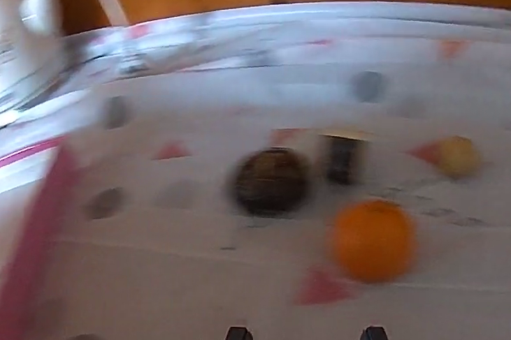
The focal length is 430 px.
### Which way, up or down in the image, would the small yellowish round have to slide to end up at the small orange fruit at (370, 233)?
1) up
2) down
2

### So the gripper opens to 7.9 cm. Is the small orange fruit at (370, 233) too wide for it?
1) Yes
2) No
2

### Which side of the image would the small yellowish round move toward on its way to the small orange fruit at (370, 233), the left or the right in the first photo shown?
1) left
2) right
1

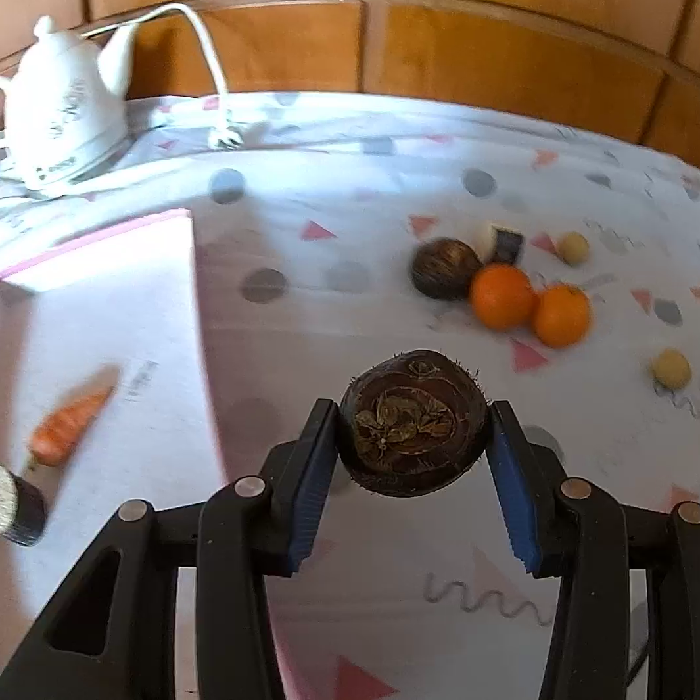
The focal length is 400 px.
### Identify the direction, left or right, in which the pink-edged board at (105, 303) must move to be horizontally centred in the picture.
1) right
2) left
1

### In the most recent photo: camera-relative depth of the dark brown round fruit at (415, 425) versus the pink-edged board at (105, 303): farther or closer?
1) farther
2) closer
2

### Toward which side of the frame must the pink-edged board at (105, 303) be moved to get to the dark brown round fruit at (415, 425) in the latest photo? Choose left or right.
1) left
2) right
2

